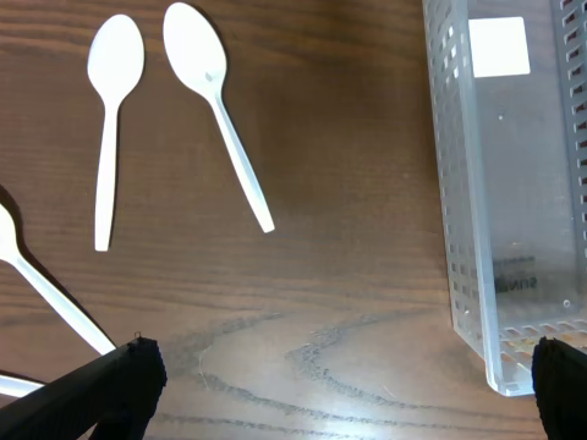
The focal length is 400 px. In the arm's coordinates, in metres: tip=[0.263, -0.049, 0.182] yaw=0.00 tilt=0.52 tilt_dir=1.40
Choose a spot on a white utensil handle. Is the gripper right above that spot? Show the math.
White utensil handle: at (66, 309)
Spot straight below the gripper: (315, 281)
Error right in the image ≈ -0.174 m
Error up in the image ≈ -0.021 m
Image right, in the arm's axes = (cos(yaw), sin(yaw)) = (cos(0.00), sin(0.00)) = (1.000, 0.000)
Image up, in the arm's axes = (-sin(yaw), cos(yaw)) = (0.000, 1.000)
Move = error right · image right + error up · image up = -0.174 · (1.000, 0.000) + (-0.021) · (0.000, 1.000) = (-0.174, -0.021) m
Target = tip + move = (0.263, -0.049) + (-0.174, -0.021) = (0.089, -0.070) m
Length of the move = √((-0.174)² + (-0.021)²) = 0.175 m
Lined up (within 0.02 m)? 0.175 ≥ 0.02, so no
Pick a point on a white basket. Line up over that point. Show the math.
White basket: at (566, 142)
Spot straight below the gripper: (315, 281)
Error right in the image ≈ 0.193 m
Error up in the image ≈ 0.109 m
Image right, in the arm's axes = (cos(yaw), sin(yaw)) = (cos(0.00), sin(0.00)) = (1.000, 0.000)
Image up, in the arm's axes = (-sin(yaw), cos(yaw)) = (0.000, 1.000)
Move = error right · image right + error up · image up = 0.193 · (1.000, 0.000) + 0.109 · (0.000, 1.000) = (0.193, 0.109) m
Target = tip + move = (0.263, -0.049) + (0.193, 0.109) = (0.456, 0.060) m
Length of the move = √(0.193² + 0.109²) = 0.222 m
Lined up already (within 0.02 m)? 0.222 ≥ 0.02, so no
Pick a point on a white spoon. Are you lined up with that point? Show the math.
White spoon: at (191, 42)
Spot straight below the gripper: (315, 281)
Error right in the image ≈ -0.092 m
Error up in the image ≈ 0.171 m
Image right, in the arm's axes = (cos(yaw), sin(yaw)) = (cos(0.00), sin(0.00)) = (1.000, 0.000)
Image up, in the arm's axes = (-sin(yaw), cos(yaw)) = (0.000, 1.000)
Move = error right · image right + error up · image up = -0.092 · (1.000, 0.000) + 0.171 · (0.000, 1.000) = (-0.092, 0.171) m
Target = tip + move = (0.263, -0.049) + (-0.092, 0.171) = (0.171, 0.122) m
Length of the move = √((-0.092)² + 0.171²) = 0.194 m
Lined up (within 0.02 m)? 0.194 ≥ 0.02, so no
